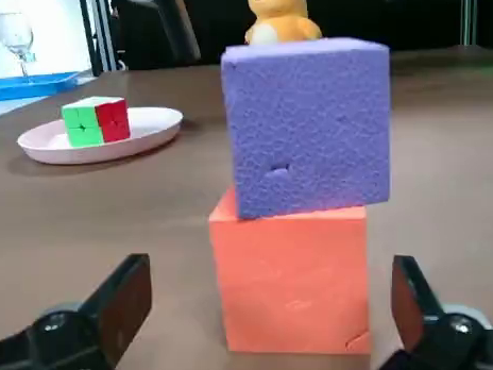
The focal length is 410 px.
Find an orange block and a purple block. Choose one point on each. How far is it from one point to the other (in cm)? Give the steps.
Orange block: pixel (290, 270), depth ≈ 16.4 cm
Purple block: pixel (309, 102), depth ≈ 14.5 cm
Offset in the image plane ≈ 6.6 cm
Depth offset = 16.4 - 14.5 = 1.9 cm
Total distance = √(offset in the image plane² + depth offset²) = √(6.6² + 1.9²) = 6.9 cm
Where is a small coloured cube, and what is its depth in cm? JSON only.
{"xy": [97, 120], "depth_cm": 45.2}
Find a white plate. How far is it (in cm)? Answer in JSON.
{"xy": [158, 132], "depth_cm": 46.1}
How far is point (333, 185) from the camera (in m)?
0.156
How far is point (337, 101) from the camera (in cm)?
14.6
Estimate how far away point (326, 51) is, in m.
0.142
